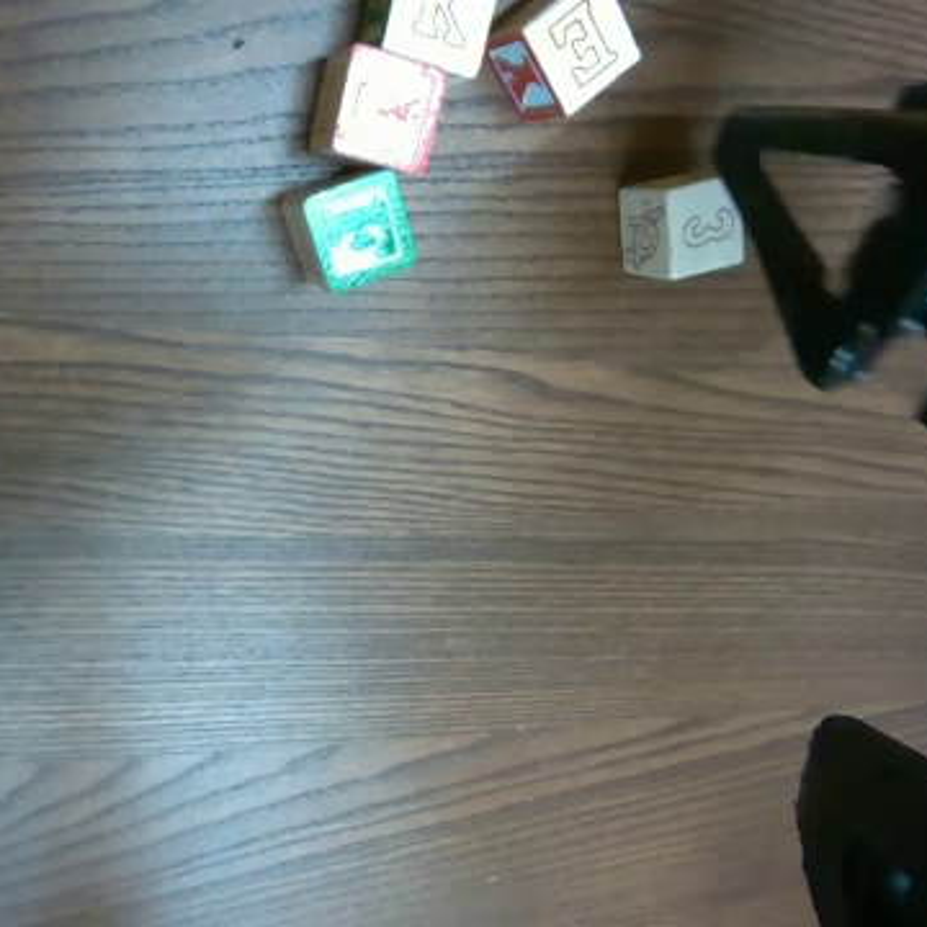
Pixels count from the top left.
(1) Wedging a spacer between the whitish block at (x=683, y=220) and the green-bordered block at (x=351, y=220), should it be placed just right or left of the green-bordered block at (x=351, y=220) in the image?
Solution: Right.
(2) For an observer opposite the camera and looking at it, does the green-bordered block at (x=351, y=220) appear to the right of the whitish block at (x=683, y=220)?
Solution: Yes.
